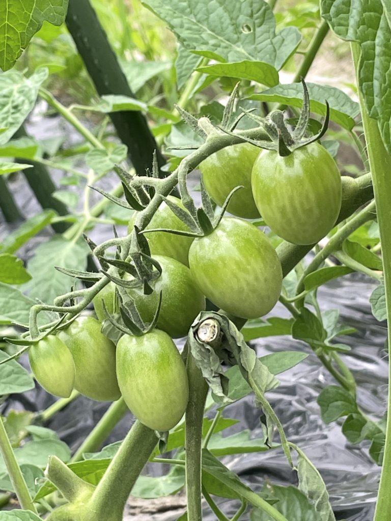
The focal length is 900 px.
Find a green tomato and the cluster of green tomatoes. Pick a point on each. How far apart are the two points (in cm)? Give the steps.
Green tomato: pixel (298, 193), depth ≈ 30.5 cm
Cluster of green tomatoes: pixel (196, 278), depth ≈ 31.5 cm
Difference in the image plane ≈ 4.5 cm
Depth difference = 31.5 - 30.5 = 1.0 cm
Distance = √(difference in the image plane² + depth difference²) = √(4.5² + 1.0²) = 4.6 cm
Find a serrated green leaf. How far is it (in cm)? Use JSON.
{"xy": [316, 100], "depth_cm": 38.1}
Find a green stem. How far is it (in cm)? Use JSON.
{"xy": [335, 243], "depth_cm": 41.8}
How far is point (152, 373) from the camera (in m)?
0.308
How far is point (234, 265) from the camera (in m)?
0.307
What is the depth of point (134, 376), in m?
0.310
